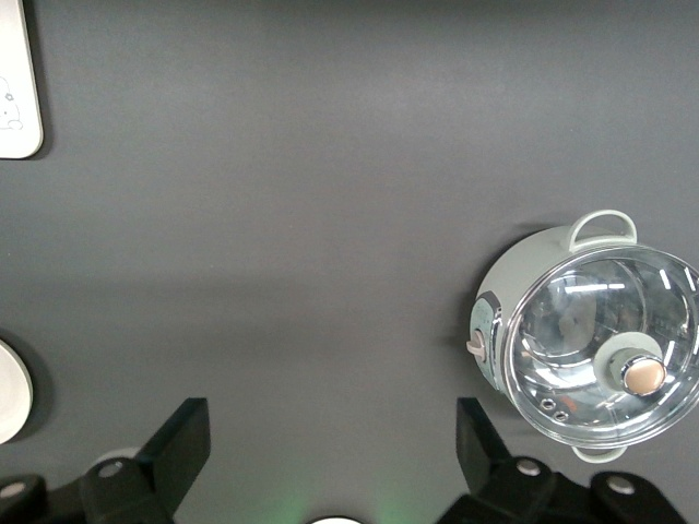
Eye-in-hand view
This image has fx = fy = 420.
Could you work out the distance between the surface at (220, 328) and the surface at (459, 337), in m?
0.339
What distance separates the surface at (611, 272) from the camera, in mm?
514
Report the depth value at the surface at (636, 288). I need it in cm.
51.2
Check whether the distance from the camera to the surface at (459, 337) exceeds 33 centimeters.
yes
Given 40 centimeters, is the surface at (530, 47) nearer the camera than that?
no
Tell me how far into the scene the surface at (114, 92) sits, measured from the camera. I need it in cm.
52.3
